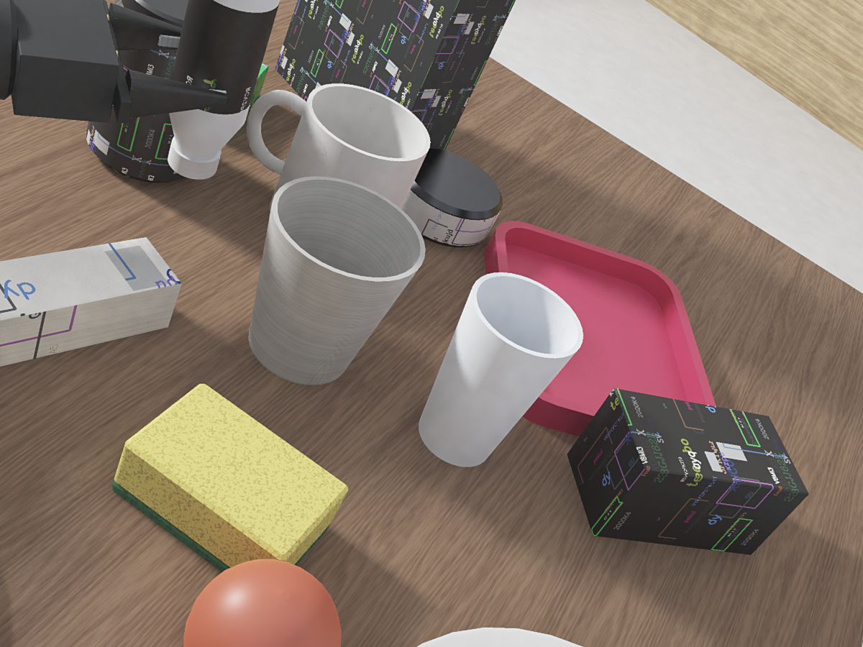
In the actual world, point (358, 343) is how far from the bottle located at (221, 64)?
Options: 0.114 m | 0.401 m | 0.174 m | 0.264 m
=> 0.174 m
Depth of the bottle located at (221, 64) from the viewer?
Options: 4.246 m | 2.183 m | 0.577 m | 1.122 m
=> 0.577 m
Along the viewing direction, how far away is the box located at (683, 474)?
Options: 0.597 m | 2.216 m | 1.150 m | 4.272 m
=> 0.597 m
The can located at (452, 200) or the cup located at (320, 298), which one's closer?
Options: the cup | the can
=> the cup
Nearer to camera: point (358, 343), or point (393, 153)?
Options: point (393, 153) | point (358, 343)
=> point (358, 343)
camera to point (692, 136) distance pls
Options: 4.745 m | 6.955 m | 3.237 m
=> 3.237 m
